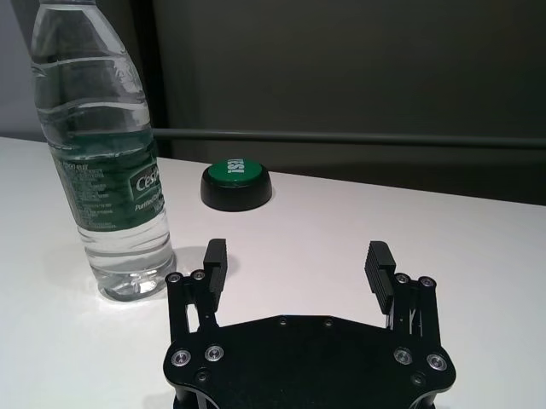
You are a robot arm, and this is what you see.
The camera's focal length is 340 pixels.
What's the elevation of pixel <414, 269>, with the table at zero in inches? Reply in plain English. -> Measured up from the table, pixel <414, 269> is at 0.0 inches.
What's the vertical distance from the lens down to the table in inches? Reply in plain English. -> The lens's height over the table is 7.9 inches.
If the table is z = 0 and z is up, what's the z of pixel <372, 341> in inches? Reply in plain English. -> Pixel <372, 341> is 4.3 inches above the table.
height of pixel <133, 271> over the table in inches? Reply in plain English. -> Relative to the table, the height of pixel <133, 271> is 1.1 inches.
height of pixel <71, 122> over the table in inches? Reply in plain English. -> Relative to the table, the height of pixel <71, 122> is 5.7 inches.
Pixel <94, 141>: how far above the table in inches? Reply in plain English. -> Relative to the table, the height of pixel <94, 141> is 5.2 inches.
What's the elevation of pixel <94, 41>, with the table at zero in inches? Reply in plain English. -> Relative to the table, the height of pixel <94, 41> is 7.3 inches.
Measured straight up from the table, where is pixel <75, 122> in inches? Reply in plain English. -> Measured up from the table, pixel <75, 122> is at 5.7 inches.
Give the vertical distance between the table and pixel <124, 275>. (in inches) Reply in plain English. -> Relative to the table, the height of pixel <124, 275> is 1.1 inches.
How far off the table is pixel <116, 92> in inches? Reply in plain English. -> Pixel <116, 92> is 6.2 inches above the table.
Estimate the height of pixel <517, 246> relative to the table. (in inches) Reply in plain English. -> Pixel <517, 246> is 0.0 inches above the table.
